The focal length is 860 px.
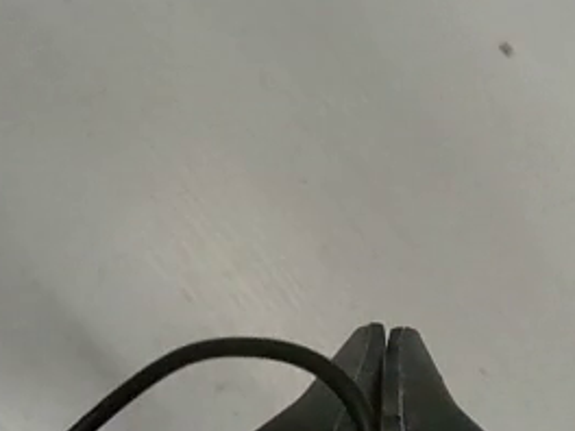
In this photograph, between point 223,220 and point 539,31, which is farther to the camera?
point 539,31

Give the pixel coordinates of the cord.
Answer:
[238,349]

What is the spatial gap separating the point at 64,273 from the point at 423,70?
17.4 centimetres

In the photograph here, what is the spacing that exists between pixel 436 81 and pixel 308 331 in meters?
0.125

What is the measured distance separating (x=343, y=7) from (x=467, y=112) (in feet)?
0.234

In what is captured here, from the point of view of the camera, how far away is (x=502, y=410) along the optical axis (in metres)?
0.367

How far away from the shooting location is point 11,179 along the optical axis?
1.154ft

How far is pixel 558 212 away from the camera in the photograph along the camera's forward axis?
381 millimetres

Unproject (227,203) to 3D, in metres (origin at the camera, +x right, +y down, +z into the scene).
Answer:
(-0.024, -0.005, 0.362)

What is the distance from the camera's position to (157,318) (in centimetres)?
35.3

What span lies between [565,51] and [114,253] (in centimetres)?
22.2

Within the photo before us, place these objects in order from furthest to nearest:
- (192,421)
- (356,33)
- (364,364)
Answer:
(356,33) → (192,421) → (364,364)

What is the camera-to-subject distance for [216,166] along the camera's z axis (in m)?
0.363

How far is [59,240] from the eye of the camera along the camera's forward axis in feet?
1.153

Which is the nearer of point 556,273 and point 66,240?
point 66,240

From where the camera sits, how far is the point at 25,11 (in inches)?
14.15

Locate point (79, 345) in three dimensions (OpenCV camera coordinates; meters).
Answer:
(-0.080, 0.051, 0.348)

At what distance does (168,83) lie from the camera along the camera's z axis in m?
0.364
